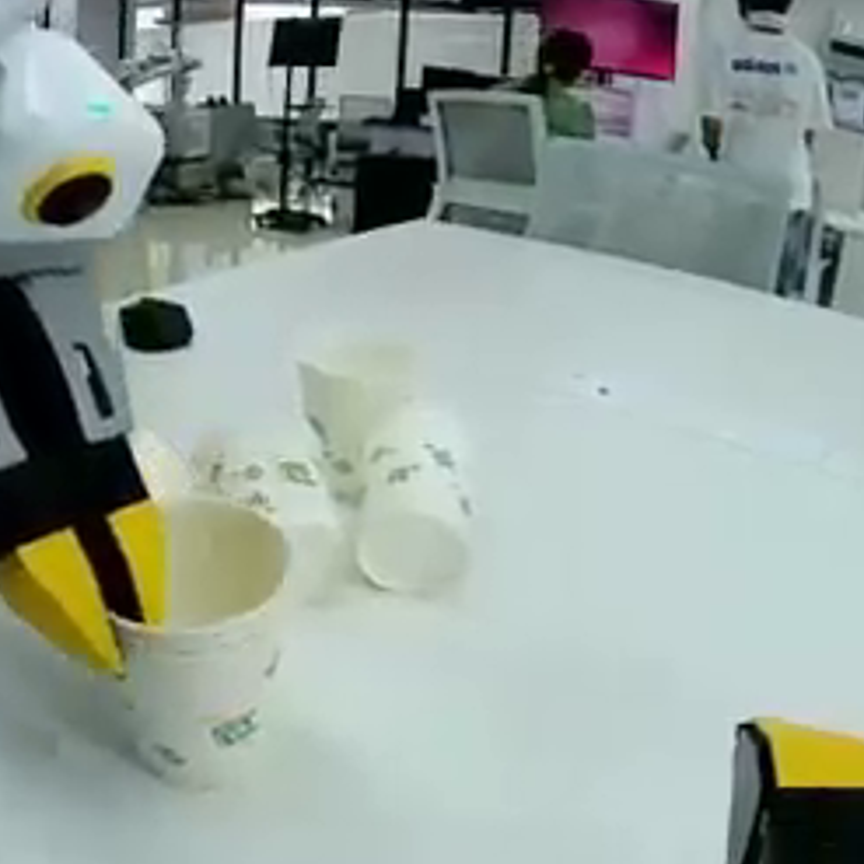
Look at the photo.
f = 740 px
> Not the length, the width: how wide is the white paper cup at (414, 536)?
around 5.0 centimetres
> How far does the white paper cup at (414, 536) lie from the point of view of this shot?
around 34.5 centimetres
